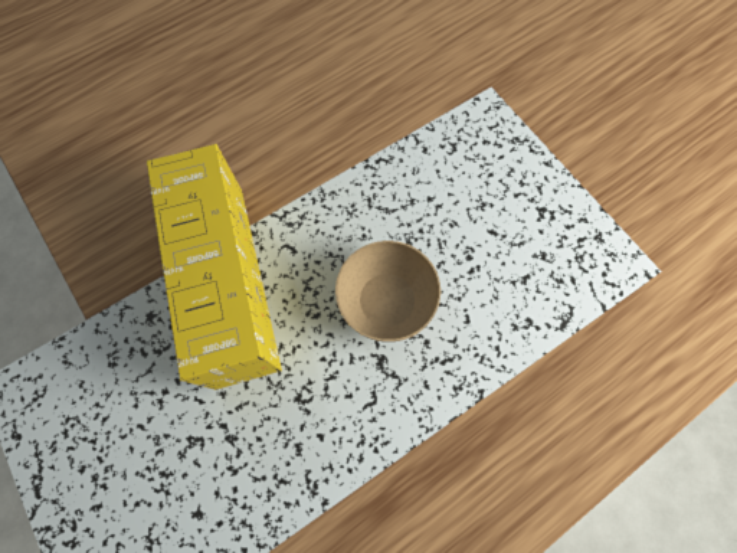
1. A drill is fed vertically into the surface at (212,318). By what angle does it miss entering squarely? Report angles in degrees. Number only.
0
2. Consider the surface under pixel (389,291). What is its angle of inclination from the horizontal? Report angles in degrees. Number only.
0
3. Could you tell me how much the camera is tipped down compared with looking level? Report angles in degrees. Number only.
71
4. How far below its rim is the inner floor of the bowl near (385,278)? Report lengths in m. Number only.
0.03
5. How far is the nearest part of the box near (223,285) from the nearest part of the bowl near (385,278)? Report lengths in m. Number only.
0.06
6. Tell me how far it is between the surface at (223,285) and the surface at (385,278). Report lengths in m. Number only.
0.14
